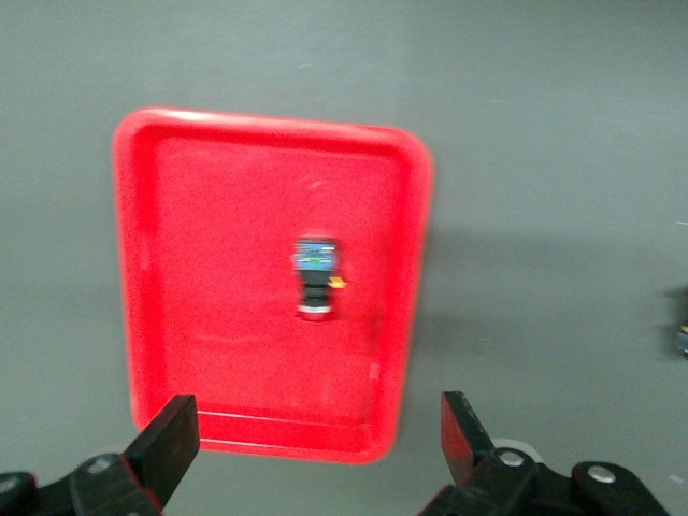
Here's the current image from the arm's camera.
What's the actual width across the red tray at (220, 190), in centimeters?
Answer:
approximately 27.1 cm
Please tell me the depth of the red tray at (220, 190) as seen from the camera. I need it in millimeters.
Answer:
approximately 379 mm
